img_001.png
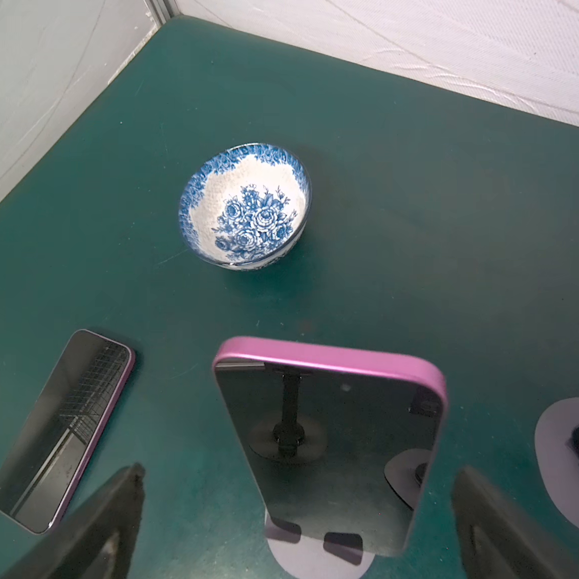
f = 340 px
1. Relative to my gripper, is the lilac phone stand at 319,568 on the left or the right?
Right
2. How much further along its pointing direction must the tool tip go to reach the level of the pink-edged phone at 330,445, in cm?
2.1 centimeters
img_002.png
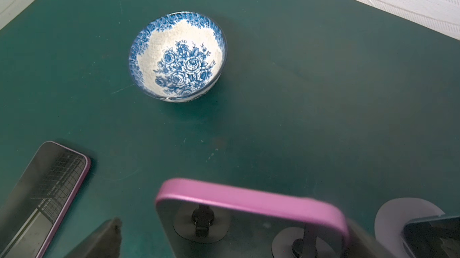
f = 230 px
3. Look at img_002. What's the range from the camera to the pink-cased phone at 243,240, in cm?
8.9 centimeters
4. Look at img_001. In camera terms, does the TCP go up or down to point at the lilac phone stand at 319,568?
Down
